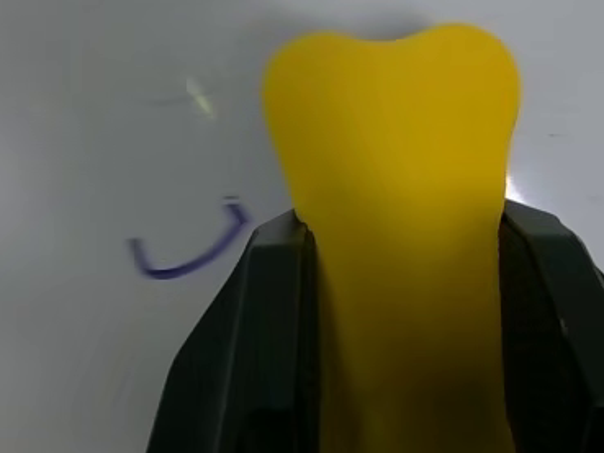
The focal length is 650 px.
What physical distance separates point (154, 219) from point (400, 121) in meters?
0.05

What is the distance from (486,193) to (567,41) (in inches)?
1.51

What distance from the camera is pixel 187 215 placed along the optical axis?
0.361ft

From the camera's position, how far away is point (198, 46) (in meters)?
0.11

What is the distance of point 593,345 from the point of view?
0.07m

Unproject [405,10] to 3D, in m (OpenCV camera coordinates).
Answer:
(0.017, -0.036, 0.105)

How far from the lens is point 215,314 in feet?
0.24

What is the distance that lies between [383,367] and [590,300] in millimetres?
30

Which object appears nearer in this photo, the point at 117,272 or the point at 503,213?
the point at 503,213

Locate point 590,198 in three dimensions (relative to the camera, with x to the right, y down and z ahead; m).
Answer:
(0.049, -0.005, 0.107)

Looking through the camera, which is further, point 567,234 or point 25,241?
point 25,241

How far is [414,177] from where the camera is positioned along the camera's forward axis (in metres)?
0.09

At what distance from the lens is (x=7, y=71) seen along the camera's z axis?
0.349 ft

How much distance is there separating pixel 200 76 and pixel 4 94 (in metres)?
0.03

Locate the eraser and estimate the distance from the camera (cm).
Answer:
(396, 270), 8.7 cm

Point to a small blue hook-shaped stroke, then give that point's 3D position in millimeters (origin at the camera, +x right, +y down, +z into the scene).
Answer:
[200,259], at (-17, 5, 111)

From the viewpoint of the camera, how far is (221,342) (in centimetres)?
7.0

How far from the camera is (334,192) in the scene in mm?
86
